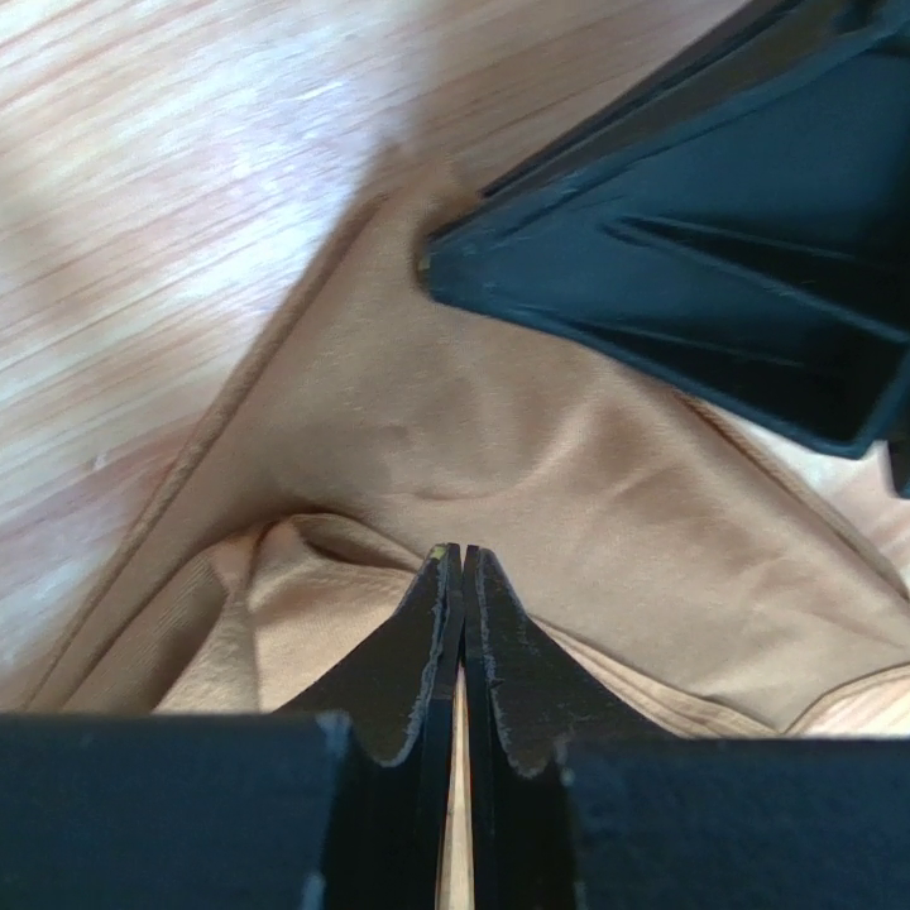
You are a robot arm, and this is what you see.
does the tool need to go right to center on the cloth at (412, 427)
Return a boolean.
False
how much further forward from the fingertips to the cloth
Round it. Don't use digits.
Four centimetres
